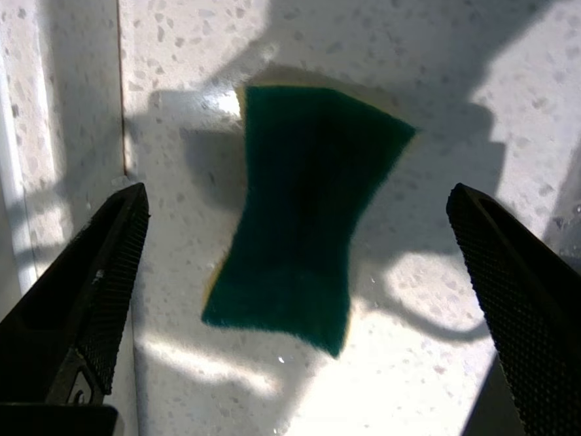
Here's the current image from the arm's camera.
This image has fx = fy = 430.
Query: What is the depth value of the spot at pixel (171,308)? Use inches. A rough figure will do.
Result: That's 8 in.
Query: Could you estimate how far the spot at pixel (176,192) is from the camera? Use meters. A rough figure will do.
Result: The spot at pixel (176,192) sits about 0.17 m away.
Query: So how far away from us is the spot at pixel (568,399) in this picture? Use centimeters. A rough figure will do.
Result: Looks like 7 cm.
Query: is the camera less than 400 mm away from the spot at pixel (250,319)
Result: yes
